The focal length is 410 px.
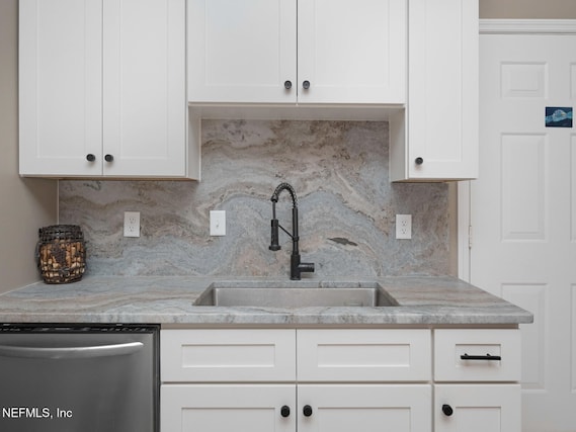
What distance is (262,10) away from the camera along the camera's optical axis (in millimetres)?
1611

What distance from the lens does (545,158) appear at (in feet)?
6.63

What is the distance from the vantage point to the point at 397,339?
132 cm

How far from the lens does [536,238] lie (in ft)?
6.66

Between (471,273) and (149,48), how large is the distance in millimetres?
1795

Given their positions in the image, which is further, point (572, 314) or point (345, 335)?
point (572, 314)

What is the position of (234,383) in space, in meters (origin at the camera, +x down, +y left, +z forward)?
(0.54, 0.17, 1.32)

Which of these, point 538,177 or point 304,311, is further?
point 538,177

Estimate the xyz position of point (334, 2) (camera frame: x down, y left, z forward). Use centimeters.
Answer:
(-85, -18, 162)

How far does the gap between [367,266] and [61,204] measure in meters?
1.50

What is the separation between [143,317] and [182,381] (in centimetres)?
25

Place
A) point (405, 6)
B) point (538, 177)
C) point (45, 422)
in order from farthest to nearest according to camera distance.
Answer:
point (538, 177)
point (405, 6)
point (45, 422)

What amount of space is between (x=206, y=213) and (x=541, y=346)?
1.78 meters

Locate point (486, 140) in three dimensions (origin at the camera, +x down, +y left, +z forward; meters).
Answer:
(-0.37, -0.98, 2.02)

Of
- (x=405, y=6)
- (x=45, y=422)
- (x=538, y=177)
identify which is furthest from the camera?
(x=538, y=177)

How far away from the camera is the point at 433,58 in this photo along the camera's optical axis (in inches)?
64.5

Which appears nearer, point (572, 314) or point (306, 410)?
point (306, 410)

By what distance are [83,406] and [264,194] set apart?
3.66 ft

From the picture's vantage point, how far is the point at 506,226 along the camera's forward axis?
203cm

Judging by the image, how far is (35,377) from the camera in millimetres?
1259

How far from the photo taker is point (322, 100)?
5.37 feet

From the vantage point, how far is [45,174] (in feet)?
5.37

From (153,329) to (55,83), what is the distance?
3.48 feet
